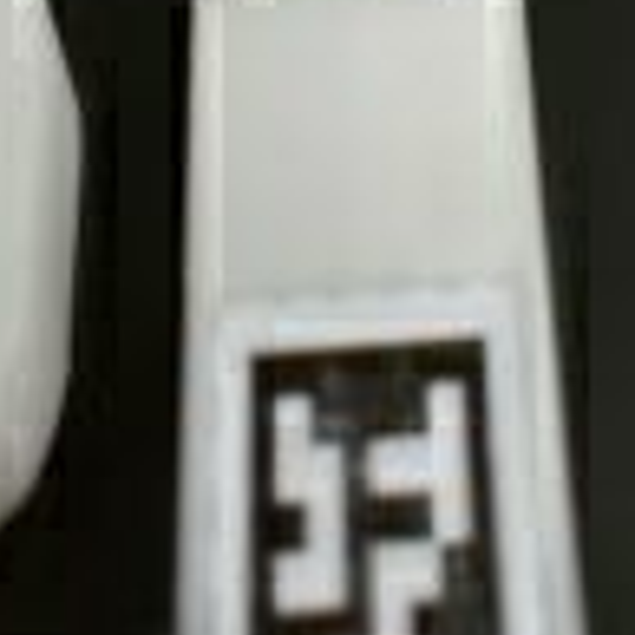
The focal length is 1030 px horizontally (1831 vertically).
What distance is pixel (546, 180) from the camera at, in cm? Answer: 12.2 cm.
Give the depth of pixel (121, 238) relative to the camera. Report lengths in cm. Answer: 12.5 cm.
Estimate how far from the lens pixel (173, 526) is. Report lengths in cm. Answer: 11.5 cm.
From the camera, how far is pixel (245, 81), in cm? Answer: 9.3 cm.
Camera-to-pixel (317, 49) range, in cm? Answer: 9.4 cm.
